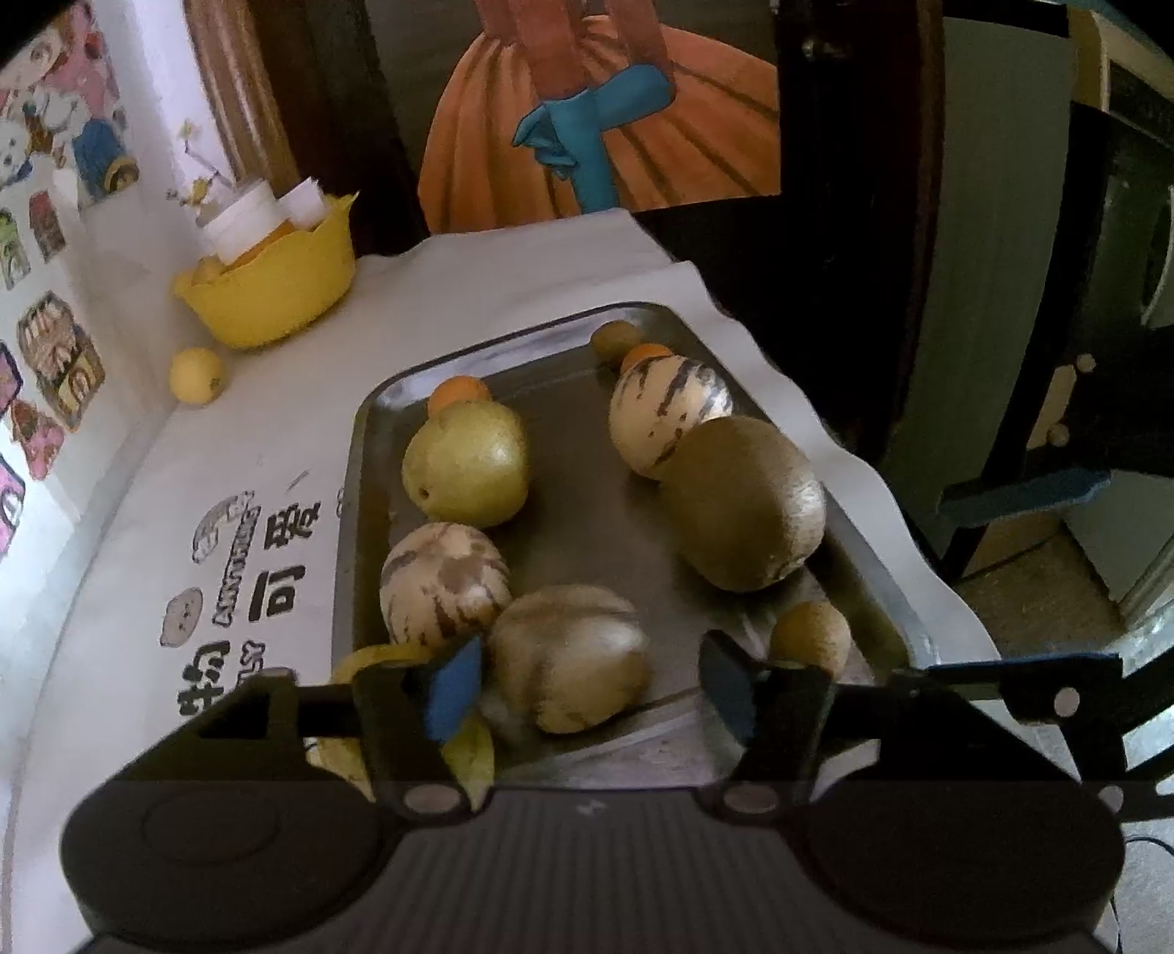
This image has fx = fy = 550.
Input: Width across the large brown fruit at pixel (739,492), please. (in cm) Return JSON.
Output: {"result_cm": 5.3}
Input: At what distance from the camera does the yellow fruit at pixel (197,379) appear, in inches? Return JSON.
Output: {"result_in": 14.9}
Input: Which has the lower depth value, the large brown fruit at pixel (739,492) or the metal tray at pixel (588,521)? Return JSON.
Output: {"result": "large brown fruit"}
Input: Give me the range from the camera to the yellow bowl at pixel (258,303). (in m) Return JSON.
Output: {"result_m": 0.397}
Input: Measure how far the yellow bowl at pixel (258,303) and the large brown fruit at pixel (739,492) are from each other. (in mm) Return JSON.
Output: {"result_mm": 450}
